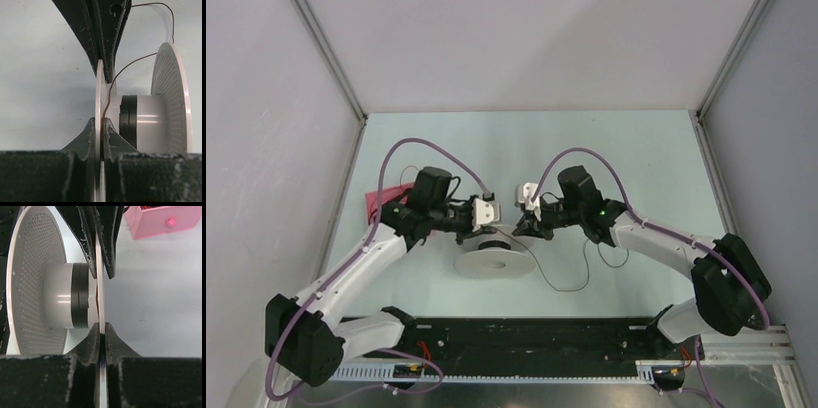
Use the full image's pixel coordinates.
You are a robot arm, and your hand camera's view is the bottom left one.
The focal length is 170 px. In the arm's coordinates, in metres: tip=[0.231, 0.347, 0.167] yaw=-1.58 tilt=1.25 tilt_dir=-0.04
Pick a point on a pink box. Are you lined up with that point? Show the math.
Pink box: pixel (165, 220)
Going straight down, the gripper lands at: (102, 323)
Error right in the image ≈ 0.135 m
Error up in the image ≈ 0.238 m
Image right, in the arm's axes = (cos(yaw), sin(yaw)) = (cos(-1.58), sin(-1.58)) = (-0.009, -1.000)
Image up, in the arm's axes = (-sin(yaw), cos(yaw)) = (1.000, -0.009)
Move = error right × image right + error up × image up = 0.135 × (-0.009, -1.000) + 0.238 × (1.000, -0.009) = (0.237, -0.137) m
New position = tip + move = (0.231, 0.347) + (0.237, -0.137) = (0.468, 0.210) m
Distance to move = √(0.237² + (-0.137)²) = 0.274 m
Lined up (within 0.02 m)? 0.274 ≥ 0.02, so no
